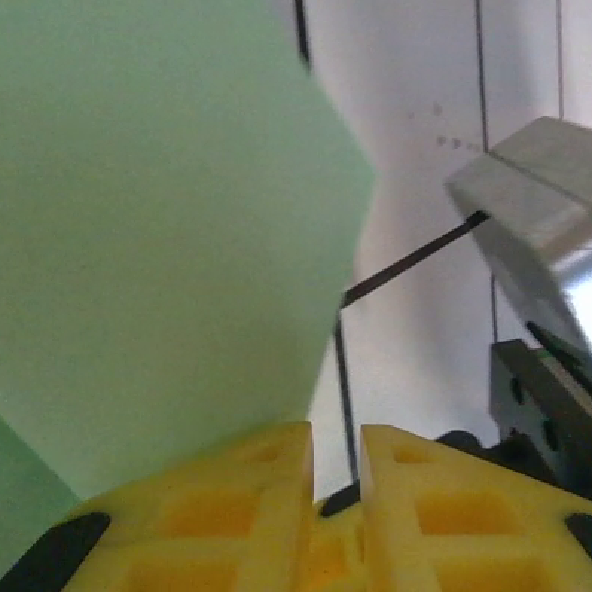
Which way is the green paper near 112,189 from the gripper, left or right?
=> Left
